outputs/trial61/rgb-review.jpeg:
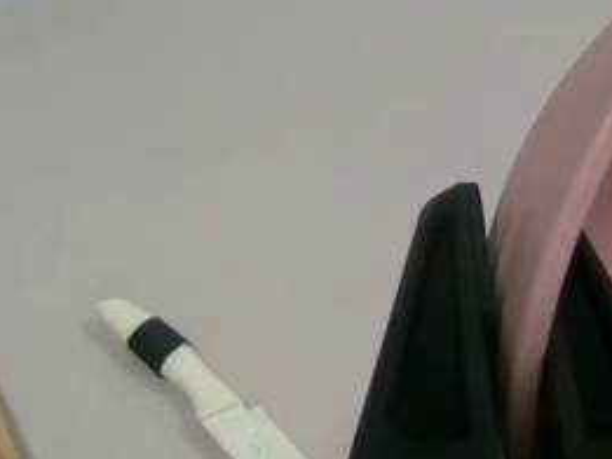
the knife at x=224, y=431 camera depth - 15 inches
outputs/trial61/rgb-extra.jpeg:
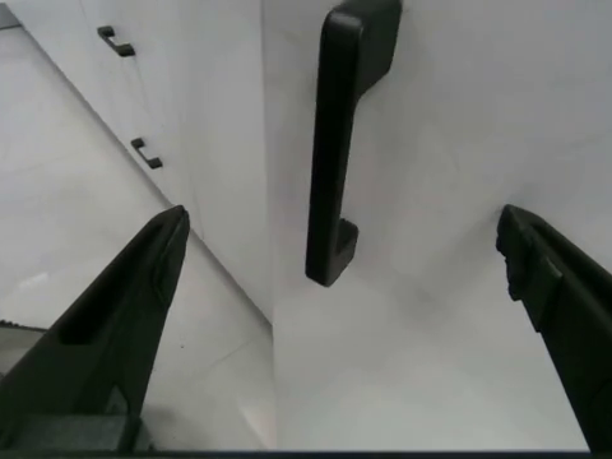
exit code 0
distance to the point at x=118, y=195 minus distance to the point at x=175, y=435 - 14 inches
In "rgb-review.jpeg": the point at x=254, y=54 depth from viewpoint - 26 inches
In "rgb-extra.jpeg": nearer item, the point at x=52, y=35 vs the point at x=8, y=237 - the point at x=8, y=237
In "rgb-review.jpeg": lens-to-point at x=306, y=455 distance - 15 inches
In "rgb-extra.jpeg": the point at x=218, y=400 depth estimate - 28 inches
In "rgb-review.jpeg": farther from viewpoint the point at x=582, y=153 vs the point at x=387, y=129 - the point at x=387, y=129
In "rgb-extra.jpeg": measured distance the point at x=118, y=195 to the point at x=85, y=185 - 4 inches
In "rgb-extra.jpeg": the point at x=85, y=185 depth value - 41 inches
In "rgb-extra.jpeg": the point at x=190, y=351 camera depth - 30 inches
